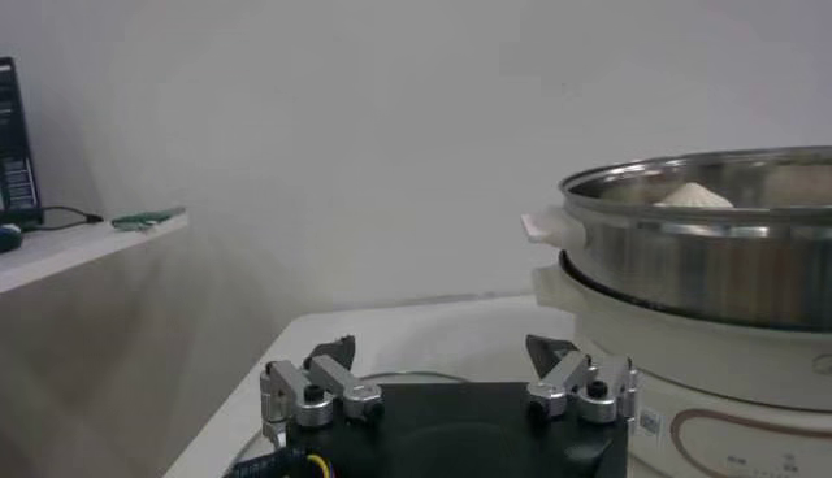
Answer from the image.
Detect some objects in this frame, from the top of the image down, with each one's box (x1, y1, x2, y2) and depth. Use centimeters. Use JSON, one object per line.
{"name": "black monitor", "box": [0, 57, 43, 225], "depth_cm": 65.5}
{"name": "stainless steel steamer basket", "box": [524, 147, 832, 331], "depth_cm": 24.1}
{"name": "white electric steamer pot", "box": [523, 147, 832, 478], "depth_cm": 25.8}
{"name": "black computer mouse", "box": [0, 225, 23, 253], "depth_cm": 50.0}

